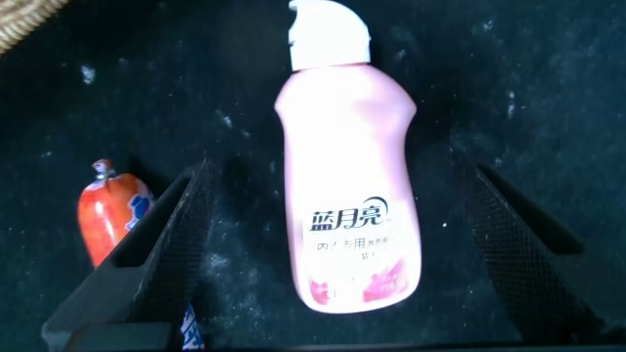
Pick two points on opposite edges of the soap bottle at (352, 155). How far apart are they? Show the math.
Actual size: about 4.5 cm
Endpoints: (284, 158), (404, 153)
Size in the image = sqrt((404 - 284)^2 + (158 - 153)^2) = 120 px
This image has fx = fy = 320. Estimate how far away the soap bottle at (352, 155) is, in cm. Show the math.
Distance from the camera = focal length * actual size / size in the image = 320 * 4.5 / 120 = 12.0 cm
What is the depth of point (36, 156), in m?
0.130
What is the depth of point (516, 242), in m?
0.083
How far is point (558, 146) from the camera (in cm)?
14.4
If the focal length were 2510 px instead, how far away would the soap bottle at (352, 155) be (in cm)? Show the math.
Distance from the camera = focal length * actual size / size in the image = 2510 * 4.5 / 120 = 94.1 cm
